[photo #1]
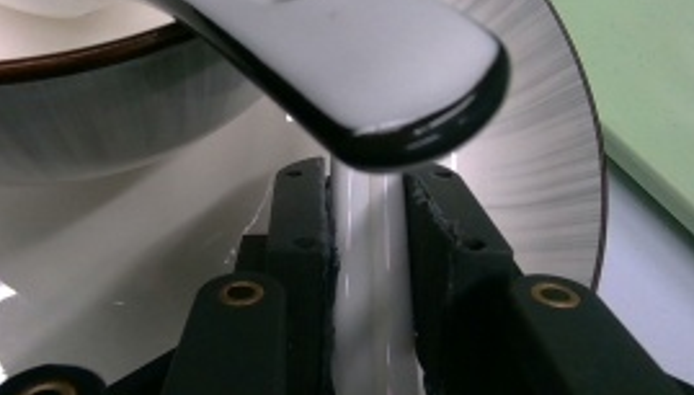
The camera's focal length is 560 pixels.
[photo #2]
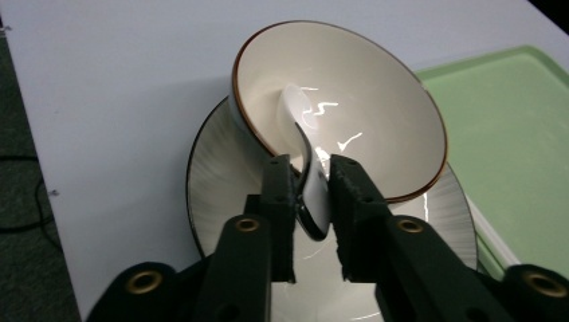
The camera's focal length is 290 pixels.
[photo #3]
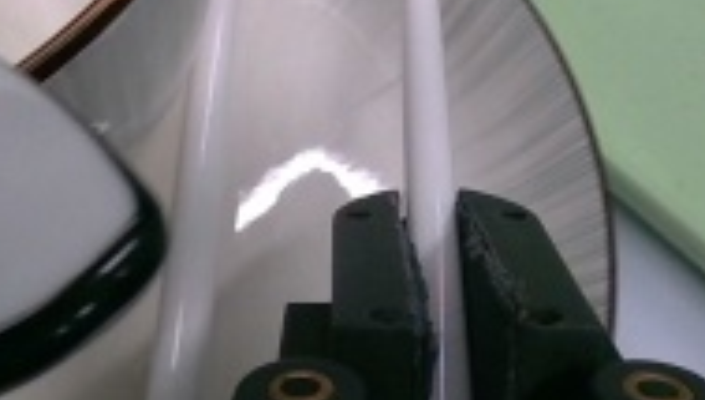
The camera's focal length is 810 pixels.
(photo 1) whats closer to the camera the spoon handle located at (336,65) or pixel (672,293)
It looks like the spoon handle located at (336,65) is nearer.
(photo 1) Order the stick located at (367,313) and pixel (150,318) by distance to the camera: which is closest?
Pretty sure it's the stick located at (367,313).
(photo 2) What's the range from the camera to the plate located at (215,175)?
About 6.5 inches.
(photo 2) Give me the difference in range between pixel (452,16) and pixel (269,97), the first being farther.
Roughly 9.9 inches.
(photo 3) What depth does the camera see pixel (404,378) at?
I'd estimate 3.0 inches.
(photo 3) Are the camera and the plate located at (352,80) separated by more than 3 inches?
Yep
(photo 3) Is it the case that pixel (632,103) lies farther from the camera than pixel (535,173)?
Yep
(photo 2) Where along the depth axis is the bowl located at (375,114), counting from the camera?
Its depth is about 7.4 inches.
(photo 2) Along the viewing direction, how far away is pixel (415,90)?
About 6.8 inches from the camera.
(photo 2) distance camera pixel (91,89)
About 7.3 inches from the camera.
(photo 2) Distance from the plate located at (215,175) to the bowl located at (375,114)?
About 4.2 inches apart.
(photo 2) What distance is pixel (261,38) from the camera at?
I'd say 5.8 inches.
